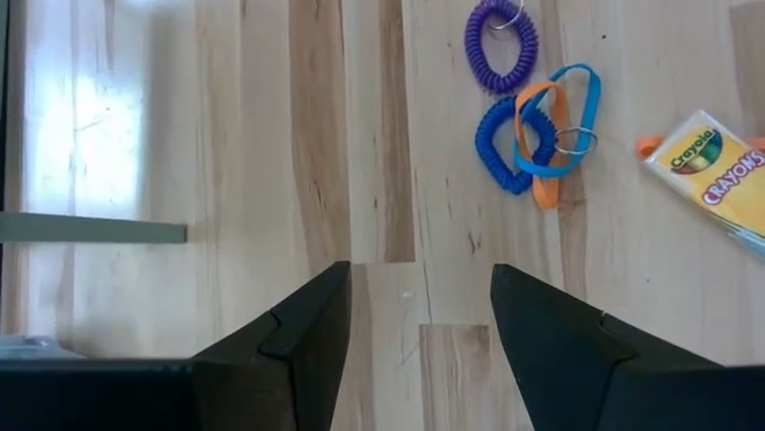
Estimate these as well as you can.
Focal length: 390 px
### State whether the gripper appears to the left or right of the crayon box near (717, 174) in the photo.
left

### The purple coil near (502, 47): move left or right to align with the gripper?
left

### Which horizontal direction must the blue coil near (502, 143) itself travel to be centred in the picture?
left

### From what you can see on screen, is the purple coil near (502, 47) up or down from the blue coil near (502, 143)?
up

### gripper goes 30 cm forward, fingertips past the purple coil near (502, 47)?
yep

